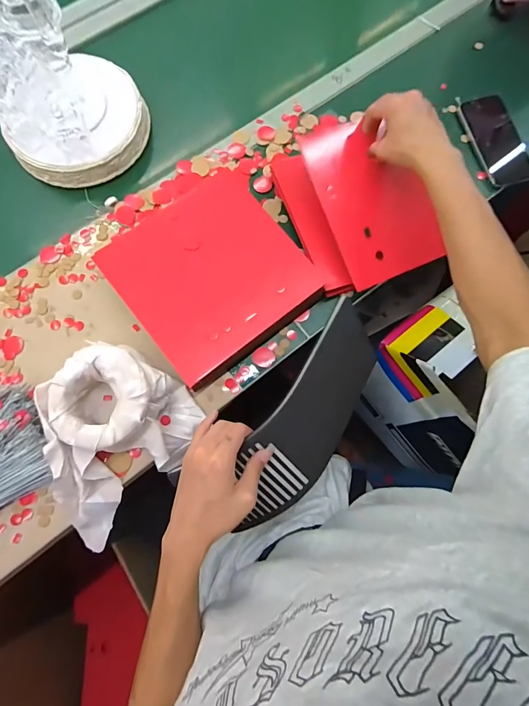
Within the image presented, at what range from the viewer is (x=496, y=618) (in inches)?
6.94

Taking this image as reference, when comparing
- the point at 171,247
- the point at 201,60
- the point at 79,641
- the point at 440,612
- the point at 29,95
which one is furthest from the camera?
the point at 79,641

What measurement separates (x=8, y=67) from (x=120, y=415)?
502 mm

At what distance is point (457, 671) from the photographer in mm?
162

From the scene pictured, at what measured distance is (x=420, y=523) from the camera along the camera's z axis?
0.29 meters

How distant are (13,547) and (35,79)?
0.64 metres

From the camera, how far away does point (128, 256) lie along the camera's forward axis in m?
0.46

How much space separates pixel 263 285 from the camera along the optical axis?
48.4 cm

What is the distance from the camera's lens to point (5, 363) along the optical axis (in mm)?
488

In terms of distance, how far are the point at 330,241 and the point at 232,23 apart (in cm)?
58.0

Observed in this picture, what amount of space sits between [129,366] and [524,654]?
0.40 metres

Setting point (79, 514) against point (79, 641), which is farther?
point (79, 641)

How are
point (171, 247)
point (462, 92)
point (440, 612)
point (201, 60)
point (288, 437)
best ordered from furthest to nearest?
1. point (201, 60)
2. point (462, 92)
3. point (171, 247)
4. point (288, 437)
5. point (440, 612)

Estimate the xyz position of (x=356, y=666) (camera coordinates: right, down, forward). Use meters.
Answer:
(0.046, 0.156, 0.178)

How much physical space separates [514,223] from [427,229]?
1.10 metres

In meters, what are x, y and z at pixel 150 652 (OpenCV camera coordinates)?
(-0.113, 0.297, 0.356)

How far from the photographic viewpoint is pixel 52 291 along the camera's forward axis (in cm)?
51.3

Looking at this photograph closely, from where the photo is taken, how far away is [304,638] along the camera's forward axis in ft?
0.71

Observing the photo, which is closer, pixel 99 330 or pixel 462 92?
pixel 99 330

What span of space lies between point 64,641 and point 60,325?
32.38 inches

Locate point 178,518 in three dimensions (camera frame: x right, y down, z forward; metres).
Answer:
(-0.085, 0.163, 0.354)

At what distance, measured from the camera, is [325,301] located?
52.1 centimetres
